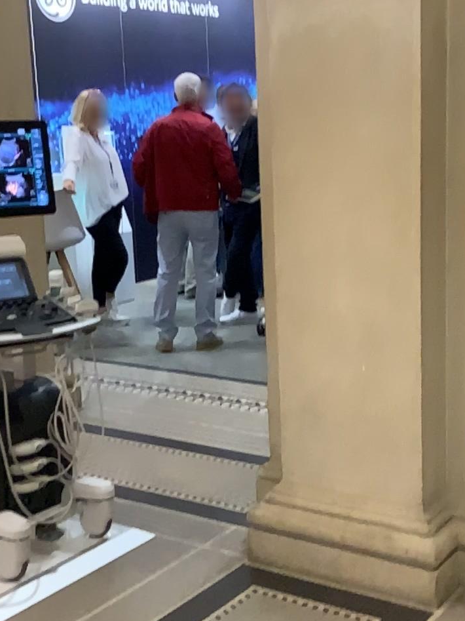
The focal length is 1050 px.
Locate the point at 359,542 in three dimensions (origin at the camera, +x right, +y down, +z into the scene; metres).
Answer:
(0.41, 0.75, 3.36)

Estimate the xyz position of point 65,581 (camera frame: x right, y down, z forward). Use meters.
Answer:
(-0.56, 0.90, 3.53)

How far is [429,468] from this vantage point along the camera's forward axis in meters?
3.40

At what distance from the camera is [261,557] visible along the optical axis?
11.8ft

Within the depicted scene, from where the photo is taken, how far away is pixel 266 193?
3.41m

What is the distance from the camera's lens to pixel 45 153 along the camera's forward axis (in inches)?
151

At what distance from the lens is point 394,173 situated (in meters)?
3.16

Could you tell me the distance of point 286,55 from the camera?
130 inches

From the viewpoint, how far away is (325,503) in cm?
347

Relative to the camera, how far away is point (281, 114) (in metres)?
3.34

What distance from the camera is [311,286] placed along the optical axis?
340 cm

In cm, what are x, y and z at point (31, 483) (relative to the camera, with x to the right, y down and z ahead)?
(-71, 61, 373)
